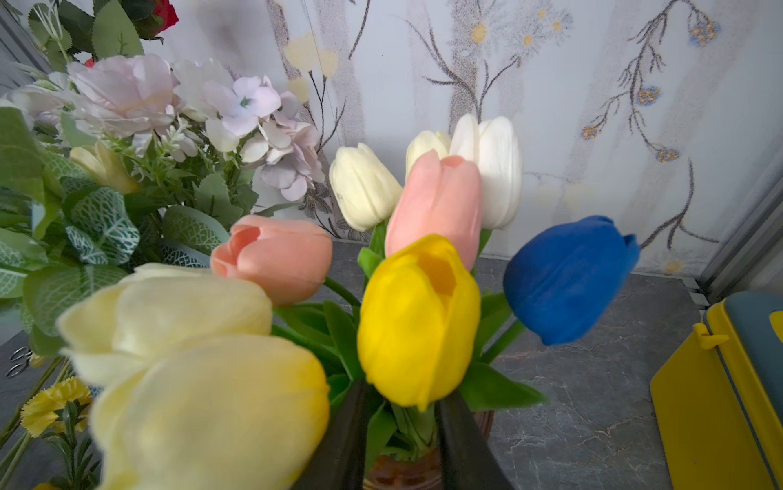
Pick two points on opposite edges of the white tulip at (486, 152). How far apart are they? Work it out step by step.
Physical size ≈ 4.4 cm
Edge pixels: (470, 114), (514, 216)
Size in pixels = sqrt((514 - 470)^2 + (216 - 114)^2) = 111 px
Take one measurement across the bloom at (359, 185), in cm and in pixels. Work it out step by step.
Physical size ≈ 2.8 cm
Edge pixels: (337, 202), (385, 167)
Size in pixels = sqrt((385 - 337)^2 + (202 - 167)^2) = 59 px
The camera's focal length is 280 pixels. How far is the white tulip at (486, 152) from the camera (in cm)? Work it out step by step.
Depth = focal length * physical size / size in pixels = 280 * 4.4 / 111 = 11.1 cm
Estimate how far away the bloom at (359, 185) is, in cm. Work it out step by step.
Depth = focal length * physical size / size in pixels = 280 * 2.8 / 59 = 13.3 cm
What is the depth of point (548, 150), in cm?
40.1
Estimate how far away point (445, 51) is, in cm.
36.3
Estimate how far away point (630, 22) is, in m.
0.301
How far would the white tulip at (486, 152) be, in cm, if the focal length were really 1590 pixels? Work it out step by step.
Depth = focal length * physical size / size in pixels = 1590 * 4.4 / 111 = 63.0 cm
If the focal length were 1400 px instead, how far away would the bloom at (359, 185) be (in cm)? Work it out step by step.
Depth = focal length * physical size / size in pixels = 1400 * 2.8 / 59 = 66.4 cm
